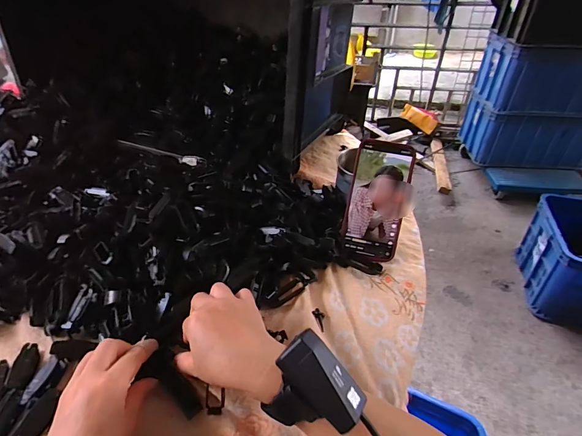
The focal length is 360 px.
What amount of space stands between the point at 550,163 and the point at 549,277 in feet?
2.941

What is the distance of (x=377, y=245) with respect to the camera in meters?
0.498

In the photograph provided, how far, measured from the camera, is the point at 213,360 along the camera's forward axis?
30.3 centimetres

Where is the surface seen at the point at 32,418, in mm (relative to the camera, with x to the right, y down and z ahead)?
(-238, 185, 328)

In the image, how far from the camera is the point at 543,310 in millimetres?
1494

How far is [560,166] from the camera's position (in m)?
2.044

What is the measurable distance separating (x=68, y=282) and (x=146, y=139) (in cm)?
34.9

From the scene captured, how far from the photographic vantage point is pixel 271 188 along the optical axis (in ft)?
1.656

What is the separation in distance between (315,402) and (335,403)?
1.5 centimetres

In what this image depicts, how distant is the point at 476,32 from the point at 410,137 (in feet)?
2.396

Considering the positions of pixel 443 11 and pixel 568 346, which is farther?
pixel 443 11

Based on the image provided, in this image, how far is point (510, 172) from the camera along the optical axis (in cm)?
206.4

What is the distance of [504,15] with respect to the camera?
5.783 feet

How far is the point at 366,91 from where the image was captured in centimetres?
223.2

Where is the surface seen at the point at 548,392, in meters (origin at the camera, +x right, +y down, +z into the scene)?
(0.899, 0.611, 1.244)

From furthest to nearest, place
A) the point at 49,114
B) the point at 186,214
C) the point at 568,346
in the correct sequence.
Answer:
the point at 568,346
the point at 49,114
the point at 186,214

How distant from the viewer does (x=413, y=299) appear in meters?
0.451

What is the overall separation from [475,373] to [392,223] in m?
1.089

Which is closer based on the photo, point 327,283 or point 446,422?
point 327,283

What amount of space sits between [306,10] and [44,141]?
0.526m

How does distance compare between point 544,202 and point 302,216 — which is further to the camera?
point 544,202

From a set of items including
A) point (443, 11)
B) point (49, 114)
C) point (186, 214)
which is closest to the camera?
point (186, 214)

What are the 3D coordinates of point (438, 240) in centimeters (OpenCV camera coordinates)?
(75.2, 11.4, 182.0)
